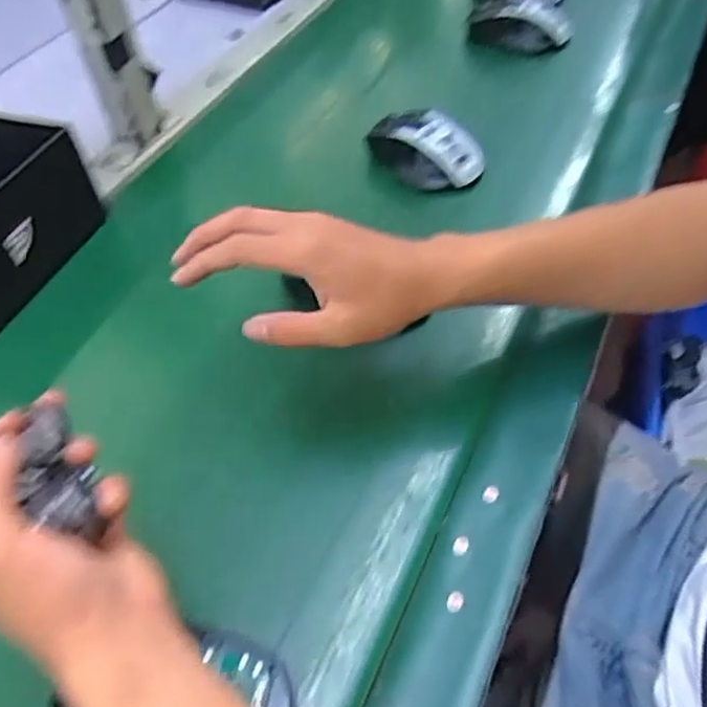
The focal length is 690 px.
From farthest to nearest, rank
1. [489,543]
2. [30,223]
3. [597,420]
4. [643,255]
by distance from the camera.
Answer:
[597,420] → [30,223] → [643,255] → [489,543]

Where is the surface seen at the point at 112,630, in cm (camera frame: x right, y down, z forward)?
(-10.3, 11.8, 29.5)

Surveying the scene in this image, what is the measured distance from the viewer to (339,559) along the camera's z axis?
0.40 meters

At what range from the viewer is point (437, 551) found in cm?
38.8

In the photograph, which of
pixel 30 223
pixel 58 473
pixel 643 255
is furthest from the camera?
pixel 30 223

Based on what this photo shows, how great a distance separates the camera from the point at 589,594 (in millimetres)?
516

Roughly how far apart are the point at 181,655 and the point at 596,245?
1.073 feet

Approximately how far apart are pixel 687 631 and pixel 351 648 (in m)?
0.24

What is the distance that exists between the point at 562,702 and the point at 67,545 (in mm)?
358

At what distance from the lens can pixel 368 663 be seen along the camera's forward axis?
1.149ft

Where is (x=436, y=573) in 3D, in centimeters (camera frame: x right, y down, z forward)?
(4.6, 12.1, 38.0)

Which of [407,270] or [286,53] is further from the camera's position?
[286,53]

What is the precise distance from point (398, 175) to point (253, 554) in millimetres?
341

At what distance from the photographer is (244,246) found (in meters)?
0.39

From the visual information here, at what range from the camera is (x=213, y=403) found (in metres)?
0.54

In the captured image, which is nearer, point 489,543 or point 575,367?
point 489,543

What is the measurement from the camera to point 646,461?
0.57 m

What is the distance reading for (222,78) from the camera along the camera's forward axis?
76.8 centimetres

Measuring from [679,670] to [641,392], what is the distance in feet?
1.69

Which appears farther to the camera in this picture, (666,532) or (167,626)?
(666,532)

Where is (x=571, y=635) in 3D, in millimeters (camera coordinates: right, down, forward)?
(158, 205, 501)

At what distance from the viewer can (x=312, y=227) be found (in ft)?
1.30

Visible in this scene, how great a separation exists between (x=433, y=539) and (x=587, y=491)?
0.737ft
